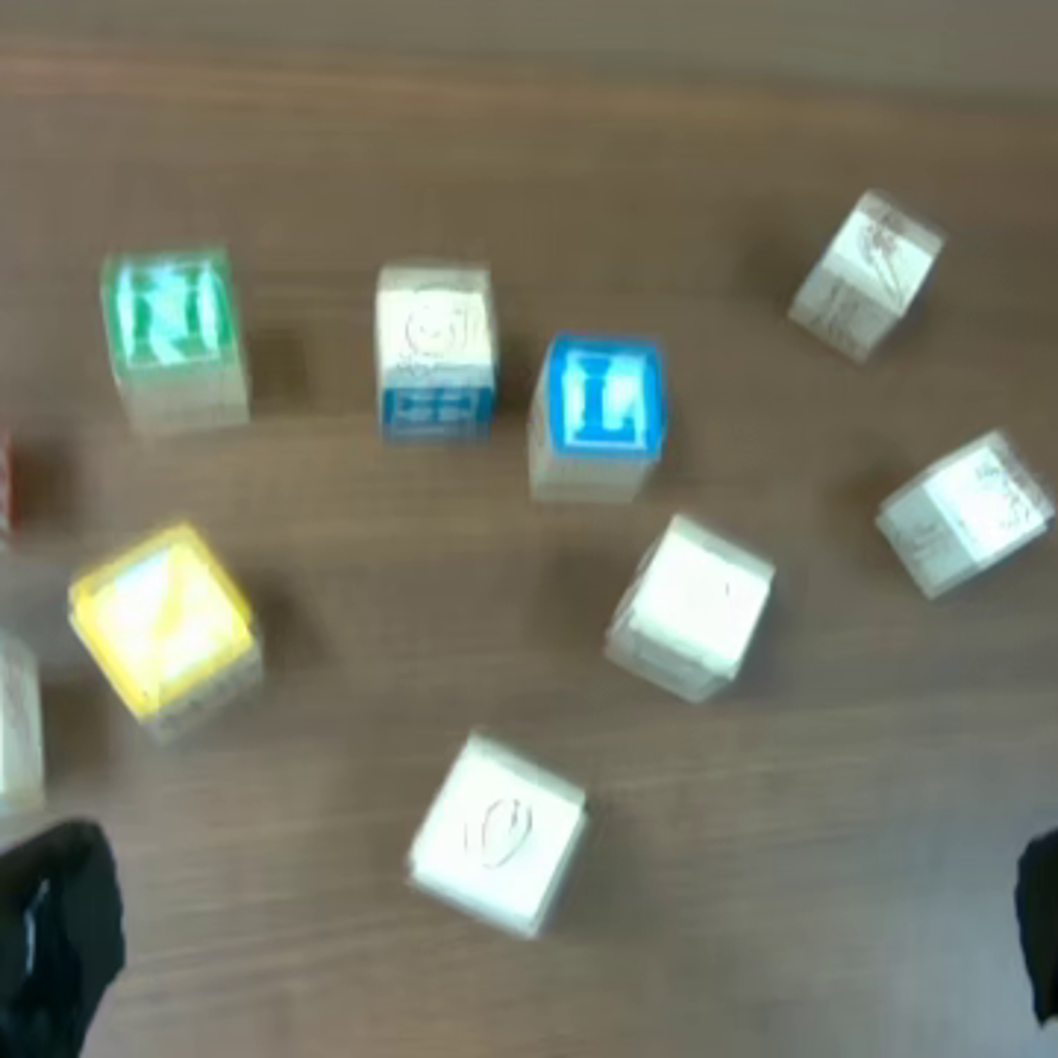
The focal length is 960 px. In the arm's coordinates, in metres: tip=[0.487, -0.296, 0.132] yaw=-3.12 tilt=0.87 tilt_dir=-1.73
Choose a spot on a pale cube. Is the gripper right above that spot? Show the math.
Pale cube: at (504, 827)
Spot straight below the gripper: (460, 896)
Error right in the image ≈ 0.008 m
Error up in the image ≈ 0.015 m
Image right, in the arm's axes = (cos(yaw), sin(yaw)) = (cos(-3.12), sin(-3.12)) = (-1.000, -0.022)
Image up, in the arm's axes = (-sin(yaw), cos(yaw)) = (0.022, -1.000)
Move = error right × image right + error up × image up = 0.008 × (-1.000, -0.022) + 0.015 × (0.022, -1.000) = (-0.008, -0.015) m
Goal = tip + move = (0.487, -0.296) + (-0.008, -0.015) = (0.479, -0.311) m
Distance to move = √((-0.008)² + (-0.015)²) = 0.017 m
Lined up (within 0.02 m)? 0.017 < 0.02, so yes
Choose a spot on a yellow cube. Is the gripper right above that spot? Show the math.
Yellow cube: at (157, 603)
Spot straight below the gripper: (460, 896)
Error right in the image ≈ -0.071 m
Error up in the image ≈ 0.060 m
Image right, in the arm's axes = (cos(yaw), sin(yaw)) = (cos(-3.12), sin(-3.12)) = (-1.000, -0.022)
Image up, in the arm's axes = (-sin(yaw), cos(yaw)) = (0.022, -1.000)
Move = error right × image right + error up × image up = -0.071 × (-1.000, -0.022) + 0.060 × (0.022, -1.000) = (0.072, -0.058) m
Goal = tip + move = (0.487, -0.296) + (0.072, -0.058) = (0.559, -0.354) m
Distance to move = √(0.072² + (-0.058)²) = 0.092 m
Lined up (within 0.02 m)? 0.092 ≥ 0.02, so no
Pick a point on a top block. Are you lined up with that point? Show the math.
Top block: at (439, 348)
Spot straight below the gripper: (460, 896)
Error right in the image ≈ -0.013 m
Error up in the image ≈ 0.135 m
Image right, in the arm's axes = (cos(yaw), sin(yaw)) = (cos(-3.12), sin(-3.12)) = (-1.000, -0.022)
Image up, in the arm's axes = (-sin(yaw), cos(yaw)) = (0.022, -1.000)
Move = error right × image right + error up × image up = -0.013 × (-1.000, -0.022) + 0.135 × (0.022, -1.000) = (0.016, -0.135) m
Goal = tip + move = (0.487, -0.296) + (0.016, -0.135) = (0.503, -0.431) m
Distance to move = √(0.016² + (-0.135)²) = 0.136 m
Lined up (within 0.02 m)? 0.136 ≥ 0.02, so no
